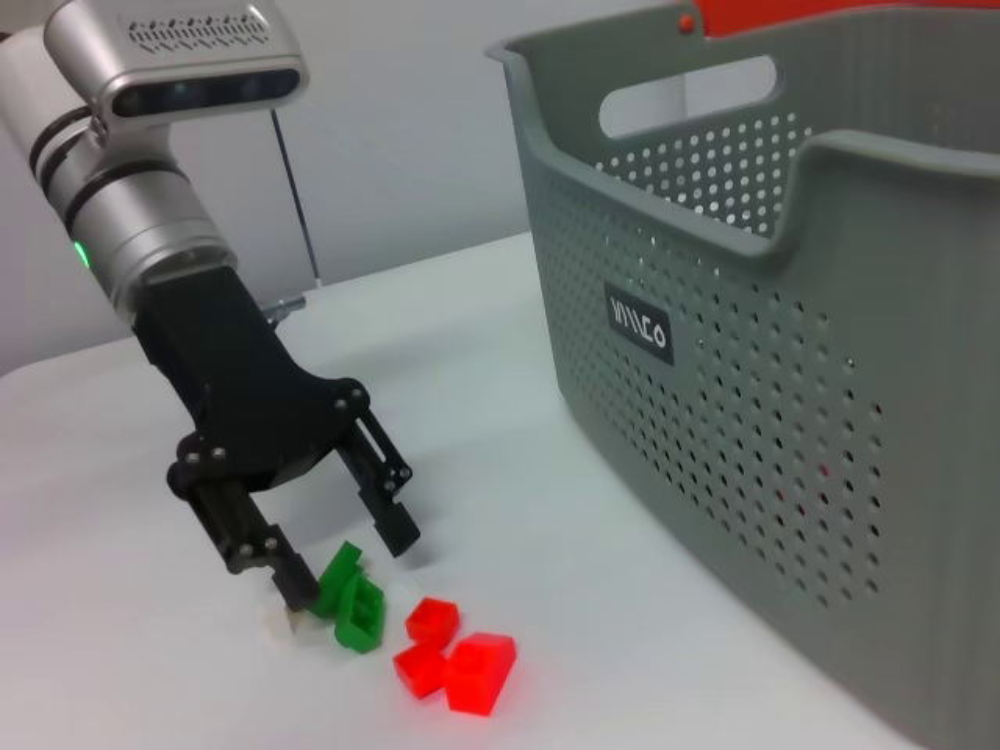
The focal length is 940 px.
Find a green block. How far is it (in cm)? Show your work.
Position in the image: (353, 594)
Endpoints: (337, 610), (384, 617)
Span in pixels = sqrt((384 - 337)**2 + (617 - 610)**2) = 48 px
True span ~ 2.0 cm
Depth = focal length * true span / span in pixels = 940 * 2.0 / 48 = 39.2 cm
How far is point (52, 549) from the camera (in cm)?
48.3
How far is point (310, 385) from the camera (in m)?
0.40
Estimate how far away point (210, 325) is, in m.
0.39
